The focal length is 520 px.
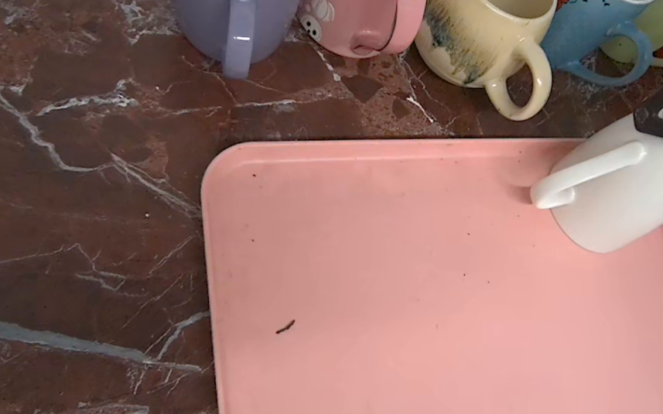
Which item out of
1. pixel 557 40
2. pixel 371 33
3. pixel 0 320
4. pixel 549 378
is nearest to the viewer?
pixel 0 320

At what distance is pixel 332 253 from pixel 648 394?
0.26 meters

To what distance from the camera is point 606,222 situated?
1.211ft

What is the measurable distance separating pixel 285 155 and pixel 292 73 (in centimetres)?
7.0

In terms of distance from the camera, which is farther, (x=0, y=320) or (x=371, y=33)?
(x=371, y=33)

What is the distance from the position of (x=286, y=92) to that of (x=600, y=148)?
231 mm

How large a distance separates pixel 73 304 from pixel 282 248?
0.12 m

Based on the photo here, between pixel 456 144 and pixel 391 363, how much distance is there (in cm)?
16.2

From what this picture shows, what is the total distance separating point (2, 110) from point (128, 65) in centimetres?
7.6

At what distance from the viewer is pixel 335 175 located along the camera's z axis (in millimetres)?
364

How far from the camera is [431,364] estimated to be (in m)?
0.33

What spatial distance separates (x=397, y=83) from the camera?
415 mm

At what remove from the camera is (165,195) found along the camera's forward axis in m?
0.33

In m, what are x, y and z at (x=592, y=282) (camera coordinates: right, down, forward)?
(0.204, 0.055, 0.387)

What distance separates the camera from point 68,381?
0.28 m

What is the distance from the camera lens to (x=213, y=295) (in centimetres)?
30.1

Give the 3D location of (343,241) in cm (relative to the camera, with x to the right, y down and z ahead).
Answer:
(1.0, 2.1, 34.7)

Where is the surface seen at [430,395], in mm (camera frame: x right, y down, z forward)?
(64, 111, 322)

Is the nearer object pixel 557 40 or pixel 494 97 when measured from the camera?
pixel 494 97

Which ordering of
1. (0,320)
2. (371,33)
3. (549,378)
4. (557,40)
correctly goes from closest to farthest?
(0,320)
(549,378)
(371,33)
(557,40)

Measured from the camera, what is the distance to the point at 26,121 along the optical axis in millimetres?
328

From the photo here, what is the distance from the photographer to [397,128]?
399 millimetres

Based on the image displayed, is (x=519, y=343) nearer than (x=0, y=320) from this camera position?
No
